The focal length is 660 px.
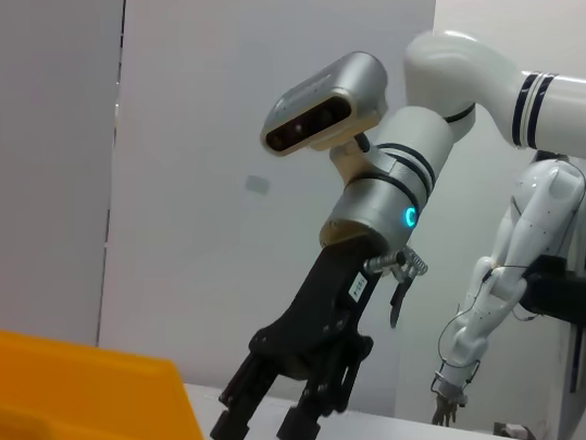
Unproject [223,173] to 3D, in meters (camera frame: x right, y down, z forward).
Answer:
(-0.092, -0.061, 0.880)

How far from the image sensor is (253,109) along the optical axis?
868 millimetres

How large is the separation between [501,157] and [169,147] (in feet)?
6.301

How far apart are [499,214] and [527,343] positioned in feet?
1.632

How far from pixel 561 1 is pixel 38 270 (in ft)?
7.514

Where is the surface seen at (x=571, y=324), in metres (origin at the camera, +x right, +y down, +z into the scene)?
(0.852, 0.319, 2.029)

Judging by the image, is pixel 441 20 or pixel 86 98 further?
pixel 441 20

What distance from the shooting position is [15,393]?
529 millimetres

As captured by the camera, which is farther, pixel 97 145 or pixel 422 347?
pixel 422 347

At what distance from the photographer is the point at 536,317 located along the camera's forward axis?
2.434 metres

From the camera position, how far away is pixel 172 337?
90.5 cm

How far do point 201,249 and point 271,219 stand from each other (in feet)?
0.343

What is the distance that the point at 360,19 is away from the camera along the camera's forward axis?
0.838 meters

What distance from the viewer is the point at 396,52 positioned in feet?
2.727

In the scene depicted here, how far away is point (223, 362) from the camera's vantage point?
2.925 feet

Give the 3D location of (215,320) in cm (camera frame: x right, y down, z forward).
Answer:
(-10.4, 13.6, 89.1)

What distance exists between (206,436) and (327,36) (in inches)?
19.74

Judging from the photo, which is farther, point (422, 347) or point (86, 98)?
point (422, 347)

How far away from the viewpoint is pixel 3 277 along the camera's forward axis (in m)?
0.707

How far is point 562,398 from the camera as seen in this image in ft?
6.612

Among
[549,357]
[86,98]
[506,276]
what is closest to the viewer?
[86,98]

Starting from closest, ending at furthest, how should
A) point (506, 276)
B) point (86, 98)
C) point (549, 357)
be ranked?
point (86, 98), point (506, 276), point (549, 357)

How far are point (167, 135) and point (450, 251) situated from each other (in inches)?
74.45
